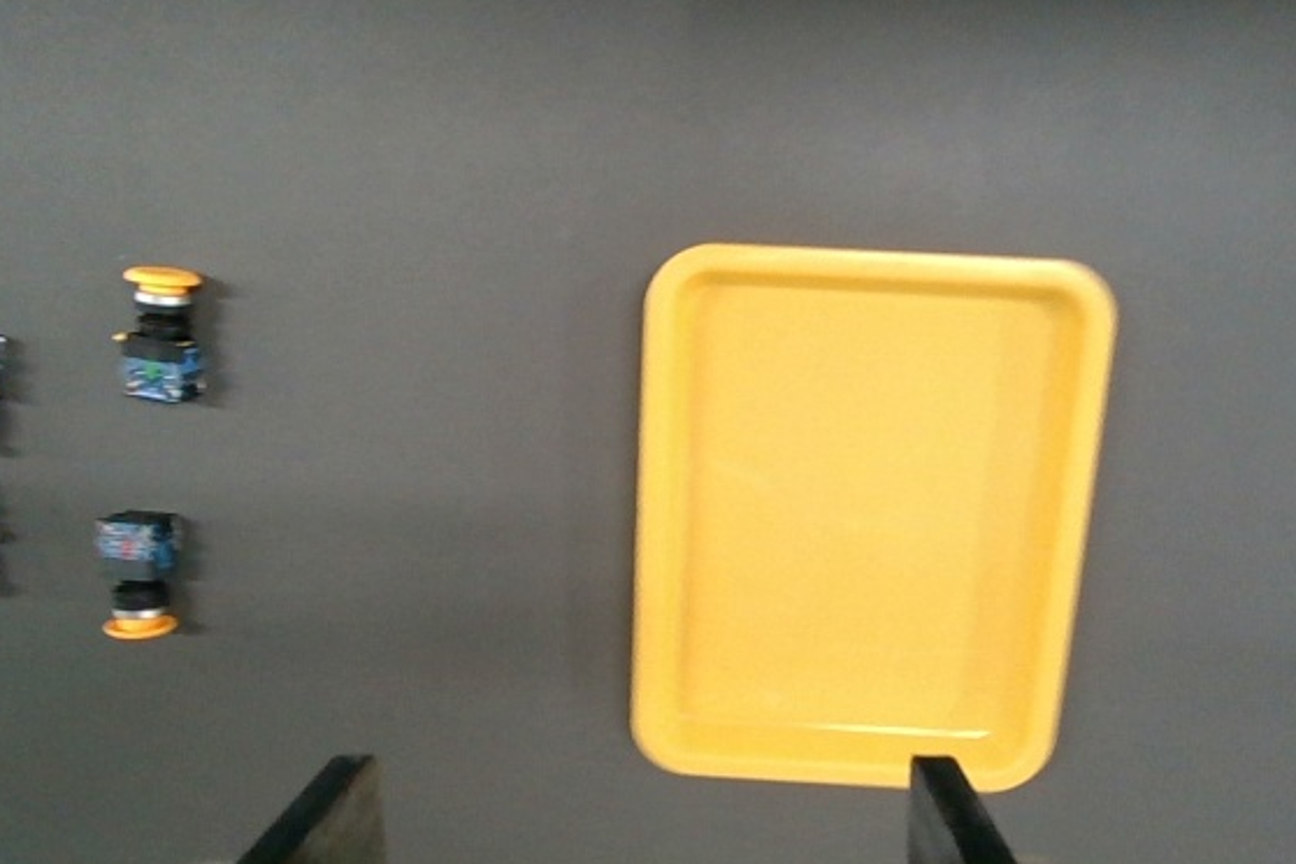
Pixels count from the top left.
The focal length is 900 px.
width of the yellow tray seen at (867,375)? Reply in plain English. -> Maybe 10.5 inches.
What's the depth of the yellow tray seen at (867,375) in this frame? Reply in plain English. -> It's 21.4 inches away.
